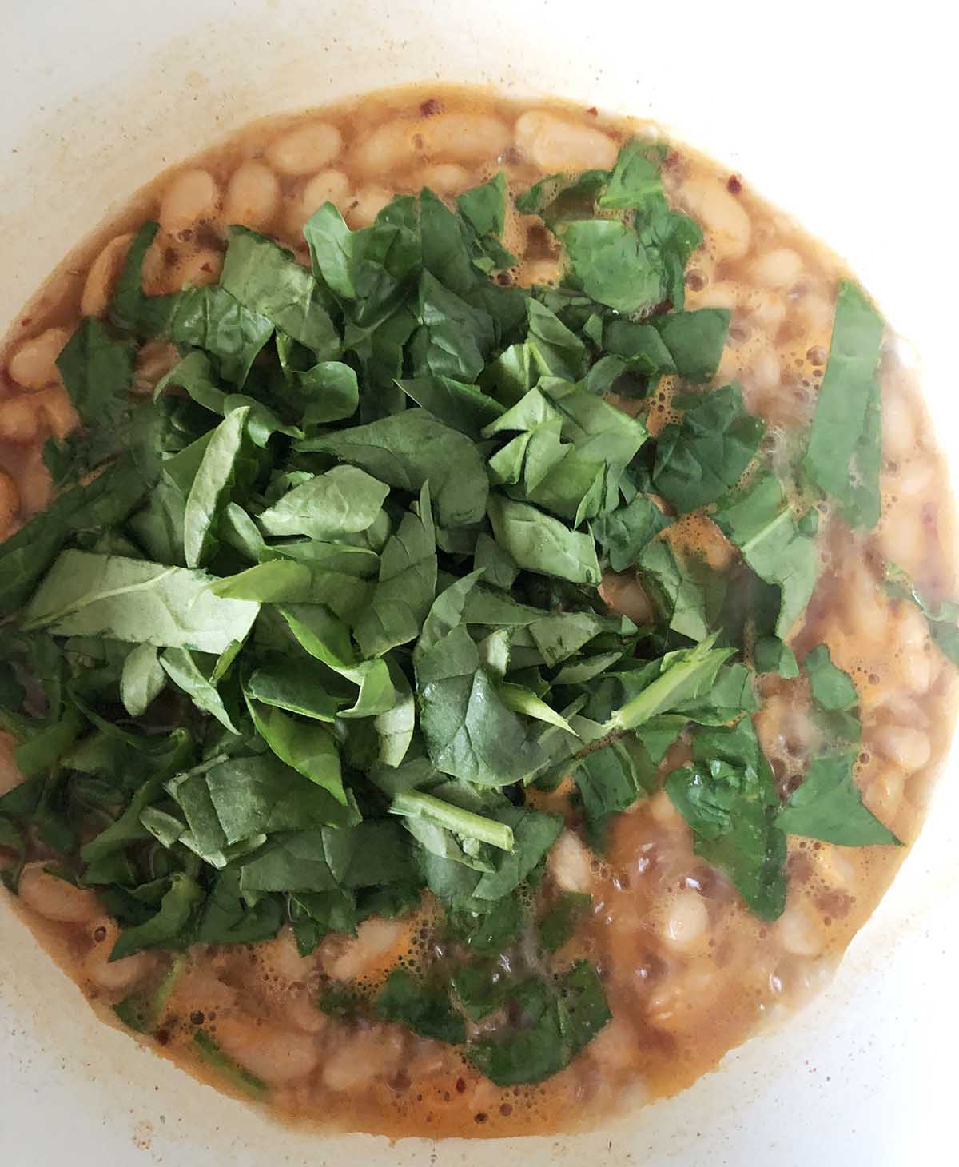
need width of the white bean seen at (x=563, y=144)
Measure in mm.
11 millimetres.
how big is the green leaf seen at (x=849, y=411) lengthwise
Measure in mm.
51 millimetres.
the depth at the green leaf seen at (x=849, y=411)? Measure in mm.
309 millimetres.
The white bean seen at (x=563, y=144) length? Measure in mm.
22 millimetres.
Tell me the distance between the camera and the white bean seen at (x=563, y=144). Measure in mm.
304 millimetres.
